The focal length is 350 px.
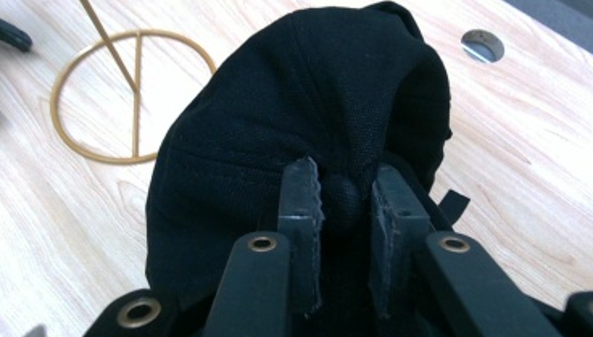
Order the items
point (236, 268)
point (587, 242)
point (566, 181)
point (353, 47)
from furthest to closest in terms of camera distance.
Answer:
point (566, 181) → point (587, 242) → point (353, 47) → point (236, 268)

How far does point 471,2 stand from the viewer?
42.3 centimetres

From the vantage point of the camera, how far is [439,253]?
6.6 centimetres

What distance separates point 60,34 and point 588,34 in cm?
157.8

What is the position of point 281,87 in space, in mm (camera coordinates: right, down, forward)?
(-5, -28, 120)

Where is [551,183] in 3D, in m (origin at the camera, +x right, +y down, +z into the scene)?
(0.243, 0.014, 0.324)

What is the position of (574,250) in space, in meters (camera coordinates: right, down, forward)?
(0.244, 0.072, 0.298)

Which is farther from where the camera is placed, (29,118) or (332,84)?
(29,118)

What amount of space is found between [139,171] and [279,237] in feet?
0.913

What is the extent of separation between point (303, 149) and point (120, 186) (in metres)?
0.251

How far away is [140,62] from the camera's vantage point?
36.6 cm

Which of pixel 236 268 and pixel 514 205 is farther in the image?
pixel 514 205

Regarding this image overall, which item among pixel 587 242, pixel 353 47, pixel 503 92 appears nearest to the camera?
pixel 353 47

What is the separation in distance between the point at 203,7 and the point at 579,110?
427mm

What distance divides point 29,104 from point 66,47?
0.242 feet

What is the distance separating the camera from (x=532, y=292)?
0.924 ft

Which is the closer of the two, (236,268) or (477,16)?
(236,268)

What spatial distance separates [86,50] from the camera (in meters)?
0.367

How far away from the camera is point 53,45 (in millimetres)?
372

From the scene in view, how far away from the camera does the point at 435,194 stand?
31.6cm

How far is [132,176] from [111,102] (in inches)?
3.34

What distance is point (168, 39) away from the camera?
381 mm

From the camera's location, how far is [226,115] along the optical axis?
0.121 metres
